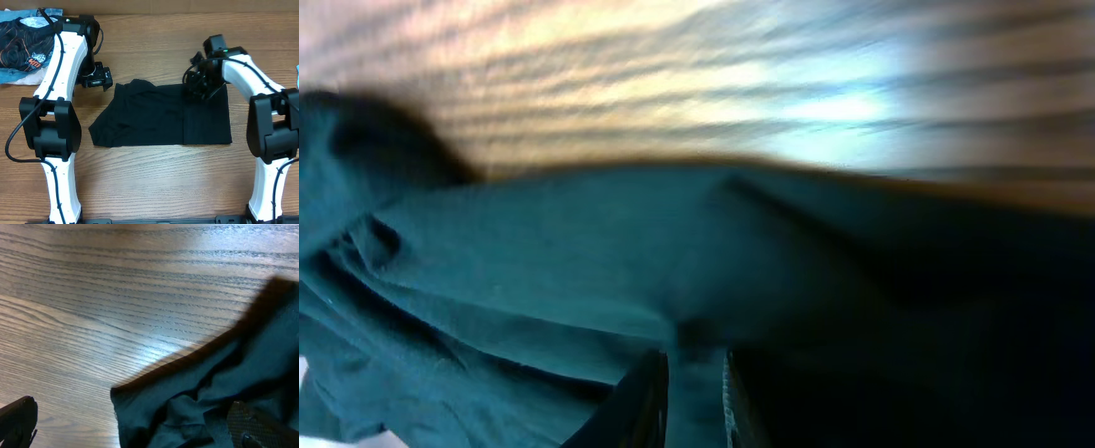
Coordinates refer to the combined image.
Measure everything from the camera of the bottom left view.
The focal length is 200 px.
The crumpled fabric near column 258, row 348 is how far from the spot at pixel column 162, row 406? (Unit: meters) ~0.108 m
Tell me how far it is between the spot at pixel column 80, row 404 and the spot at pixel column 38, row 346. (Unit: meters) ~0.086 m
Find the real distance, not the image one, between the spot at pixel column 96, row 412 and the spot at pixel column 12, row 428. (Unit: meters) ~0.175 m
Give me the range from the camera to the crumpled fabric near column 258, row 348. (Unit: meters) ~0.162 m
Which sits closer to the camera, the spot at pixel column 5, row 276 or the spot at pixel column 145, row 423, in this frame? the spot at pixel column 5, row 276
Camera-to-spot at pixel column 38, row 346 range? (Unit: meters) ~0.192 m
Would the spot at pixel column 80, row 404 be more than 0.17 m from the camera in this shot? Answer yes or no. yes
